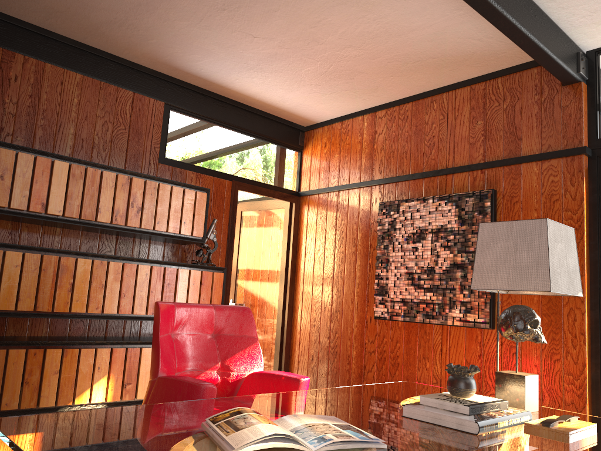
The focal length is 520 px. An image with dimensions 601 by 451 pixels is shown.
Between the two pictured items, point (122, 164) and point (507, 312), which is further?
point (122, 164)

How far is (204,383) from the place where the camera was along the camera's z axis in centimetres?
204

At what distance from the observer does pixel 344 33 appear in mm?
3075

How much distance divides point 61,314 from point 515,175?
2832 millimetres

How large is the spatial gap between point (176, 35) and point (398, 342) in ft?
8.28

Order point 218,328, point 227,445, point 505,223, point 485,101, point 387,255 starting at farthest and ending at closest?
point 387,255, point 485,101, point 218,328, point 505,223, point 227,445

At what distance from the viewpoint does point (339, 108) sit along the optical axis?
4262mm

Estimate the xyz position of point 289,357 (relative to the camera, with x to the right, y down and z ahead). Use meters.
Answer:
(-0.09, 1.13, 4.47)

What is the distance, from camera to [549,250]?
1916mm

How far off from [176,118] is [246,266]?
5.25ft

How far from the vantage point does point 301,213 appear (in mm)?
4636

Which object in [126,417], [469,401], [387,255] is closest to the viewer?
[126,417]

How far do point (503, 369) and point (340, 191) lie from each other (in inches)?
74.4

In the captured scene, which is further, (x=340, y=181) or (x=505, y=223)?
(x=340, y=181)

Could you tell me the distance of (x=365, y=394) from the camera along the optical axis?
7.07 ft

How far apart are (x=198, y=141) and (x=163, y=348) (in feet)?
6.77

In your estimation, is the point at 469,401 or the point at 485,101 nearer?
the point at 469,401

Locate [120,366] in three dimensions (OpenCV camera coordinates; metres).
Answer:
(-1.09, 0.85, 3.15)

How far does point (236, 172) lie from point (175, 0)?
5.35 ft

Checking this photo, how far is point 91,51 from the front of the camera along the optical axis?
3443mm

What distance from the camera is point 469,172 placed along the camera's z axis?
3.47 meters

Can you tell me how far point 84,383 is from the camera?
9.84 feet

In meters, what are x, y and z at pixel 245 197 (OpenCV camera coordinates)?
(-1.68, -0.87, 15.89)
